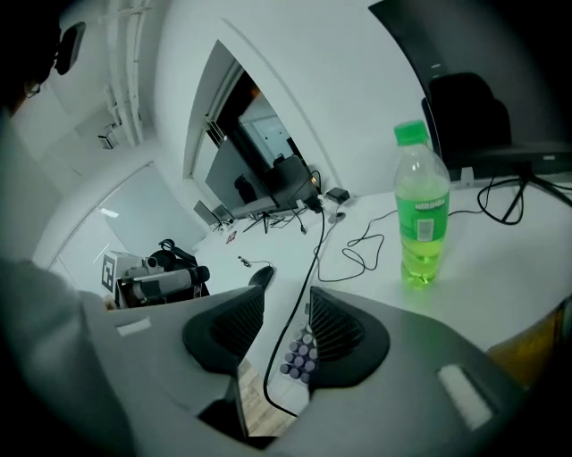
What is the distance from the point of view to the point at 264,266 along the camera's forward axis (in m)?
0.469

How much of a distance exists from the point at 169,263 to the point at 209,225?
4.440 feet

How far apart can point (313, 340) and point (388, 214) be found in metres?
0.357

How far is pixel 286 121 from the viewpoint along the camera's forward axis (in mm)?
494

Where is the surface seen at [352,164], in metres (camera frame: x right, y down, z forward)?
(0.271, -0.241, 0.486)

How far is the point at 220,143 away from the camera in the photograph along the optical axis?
3.595 feet

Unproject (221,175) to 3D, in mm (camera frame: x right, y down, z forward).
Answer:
(-354, -271, 680)

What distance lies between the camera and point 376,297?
19.6 cm

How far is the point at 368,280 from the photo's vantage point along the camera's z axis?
23.0 cm

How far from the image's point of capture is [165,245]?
125.7 centimetres

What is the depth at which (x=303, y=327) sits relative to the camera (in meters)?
0.200

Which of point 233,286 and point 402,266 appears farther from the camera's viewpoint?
point 233,286

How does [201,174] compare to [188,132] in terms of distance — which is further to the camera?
[201,174]

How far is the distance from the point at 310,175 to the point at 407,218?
0.473 metres

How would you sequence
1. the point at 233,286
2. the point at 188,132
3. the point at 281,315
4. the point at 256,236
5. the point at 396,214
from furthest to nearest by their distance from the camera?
the point at 188,132 > the point at 256,236 > the point at 233,286 > the point at 396,214 > the point at 281,315

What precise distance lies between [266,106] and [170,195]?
2.093 m

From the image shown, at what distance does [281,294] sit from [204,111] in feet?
4.586

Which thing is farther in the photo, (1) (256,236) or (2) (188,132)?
(2) (188,132)

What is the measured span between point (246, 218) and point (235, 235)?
0.292 meters

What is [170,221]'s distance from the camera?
1800 millimetres

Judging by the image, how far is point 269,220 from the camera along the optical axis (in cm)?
84.7

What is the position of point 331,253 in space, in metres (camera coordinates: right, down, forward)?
(0.123, 0.078, 0.349)

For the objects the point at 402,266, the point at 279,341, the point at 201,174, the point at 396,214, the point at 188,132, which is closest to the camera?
the point at 402,266
